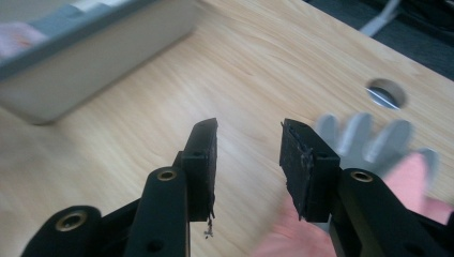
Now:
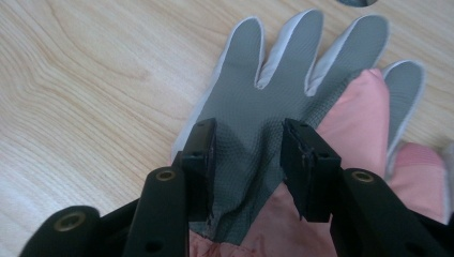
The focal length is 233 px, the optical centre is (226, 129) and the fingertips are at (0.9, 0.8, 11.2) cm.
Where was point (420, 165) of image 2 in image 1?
[439, 212]
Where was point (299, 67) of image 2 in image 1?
[359, 145]
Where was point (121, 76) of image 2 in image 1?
[250, 138]
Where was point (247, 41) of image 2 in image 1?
[327, 127]
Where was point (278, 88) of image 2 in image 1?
[349, 158]
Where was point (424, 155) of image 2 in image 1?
[443, 207]
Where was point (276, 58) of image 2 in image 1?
[344, 137]
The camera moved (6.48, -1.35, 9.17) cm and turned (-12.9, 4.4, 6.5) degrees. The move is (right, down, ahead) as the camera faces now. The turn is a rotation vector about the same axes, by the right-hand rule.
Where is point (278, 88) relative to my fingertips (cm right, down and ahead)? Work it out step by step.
In image 1: (349, 158)
Lens distortion: small
Corrected for the turn = (349, 158) rotated by (12.9, -4.4, -6.5) degrees = (327, 93)
Disparity in x = 327 − 278 = 49 px
Pixels from centre = 327 − 226 = 101 px
Depth = (focal length × move right − pixels from centre × move ahead) ÷ disparity = (233 × 6.48 − 101 × 9.17) ÷ 49 = (1509.84 − 926.17) ÷ 49 = 583.67 ÷ 49 = 11.9 cm
Right of the camera = (x − centre x) × depth ÷ focal length = (278 − 226) × 11.9 ÷ 233 = 2.7 cm
Down from the camera = (y − centre y) × depth ÷ focal length = (88 − 129) × 11.9 ÷ 233 = -2.1 cm
Offset = (right, down, depth) − fingertips = (2.7, -2.1, 11.9) − (0.9, 0.8, 11.2) = (1.8, -2.9, 0.7) cm
Is that point where the fingertips would close? no
